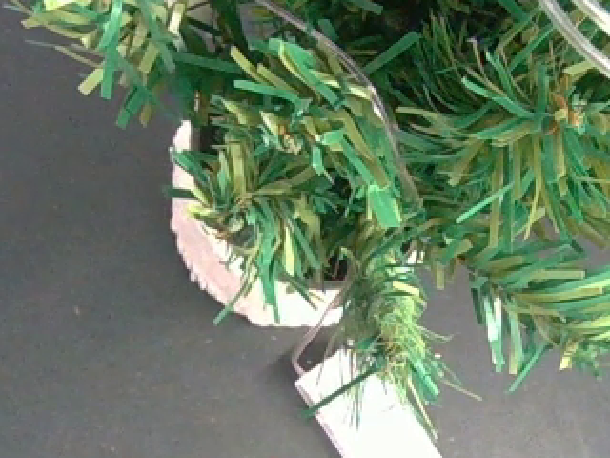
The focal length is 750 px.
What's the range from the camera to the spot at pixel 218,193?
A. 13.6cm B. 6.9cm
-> A
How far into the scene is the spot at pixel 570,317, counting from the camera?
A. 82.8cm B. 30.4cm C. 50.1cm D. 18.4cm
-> D
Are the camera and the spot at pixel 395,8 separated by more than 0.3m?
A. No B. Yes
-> A
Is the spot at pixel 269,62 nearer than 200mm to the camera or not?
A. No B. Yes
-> B
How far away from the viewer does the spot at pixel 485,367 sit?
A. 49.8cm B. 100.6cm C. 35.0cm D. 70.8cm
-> C
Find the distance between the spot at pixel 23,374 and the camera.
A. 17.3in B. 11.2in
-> B
